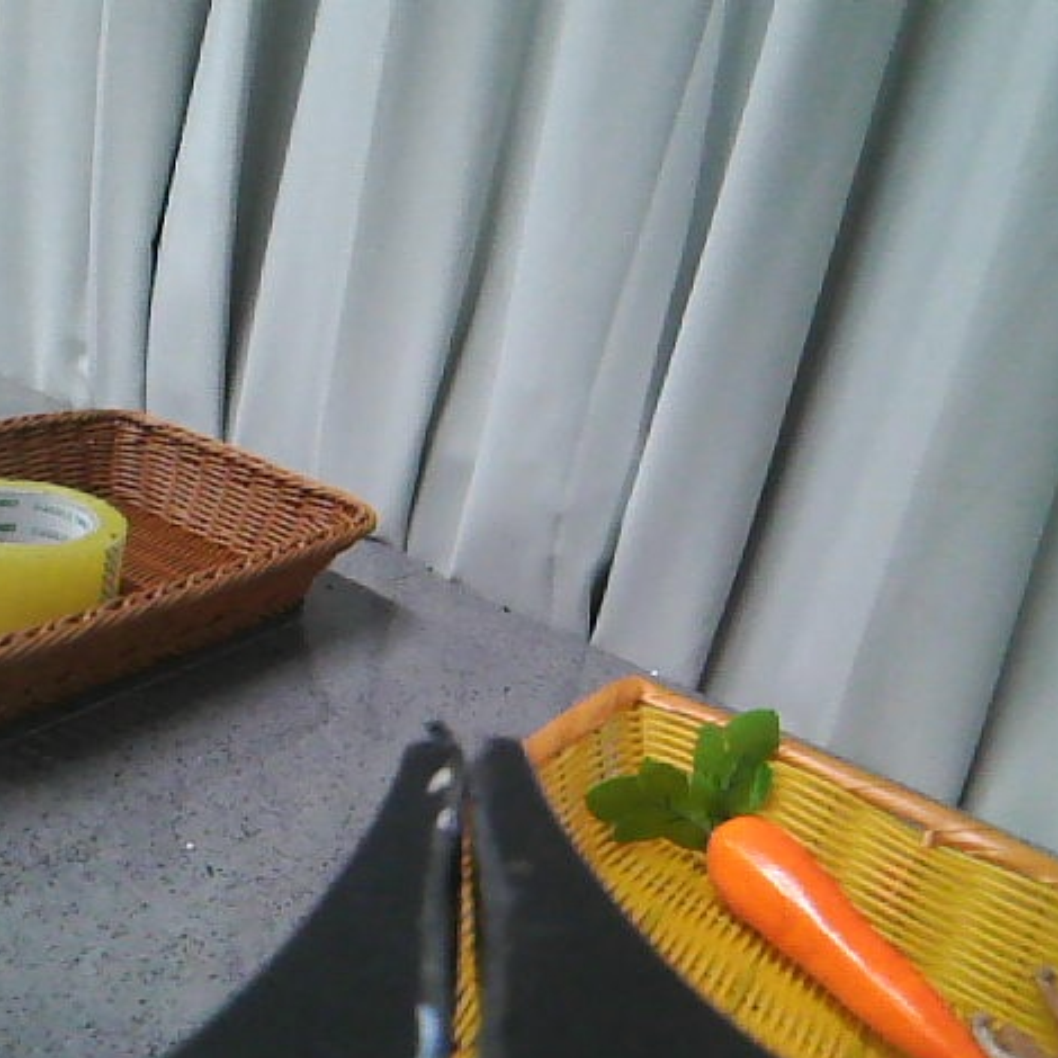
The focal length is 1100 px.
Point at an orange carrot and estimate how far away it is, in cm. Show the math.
Position in the image: (768, 879)
Endpoints: (825, 987), (879, 932)
Size in the image = √((879 − 825)² + (987 − 932)²) = 77 px
Physical size ≈ 3.0 cm
Distance = focal length × physical size ÷ size in the image = 1100 × 3.0 ÷ 77 = 42.9 cm
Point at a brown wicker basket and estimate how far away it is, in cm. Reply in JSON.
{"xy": [235, 534], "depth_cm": 72.5}
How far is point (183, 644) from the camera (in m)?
0.587
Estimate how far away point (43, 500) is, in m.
0.608
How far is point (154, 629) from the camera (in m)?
0.540
